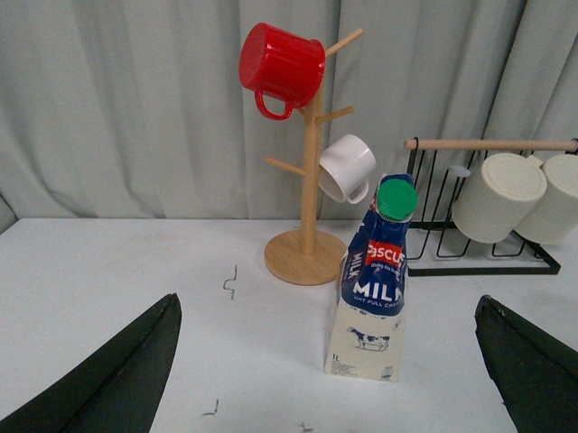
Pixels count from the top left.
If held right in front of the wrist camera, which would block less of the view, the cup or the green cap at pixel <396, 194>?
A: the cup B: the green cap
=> B
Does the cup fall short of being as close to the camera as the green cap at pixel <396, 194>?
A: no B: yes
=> B
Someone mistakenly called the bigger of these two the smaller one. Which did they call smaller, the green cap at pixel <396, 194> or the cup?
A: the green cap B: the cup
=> B
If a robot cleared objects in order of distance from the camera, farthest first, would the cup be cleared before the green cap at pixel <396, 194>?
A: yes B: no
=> A
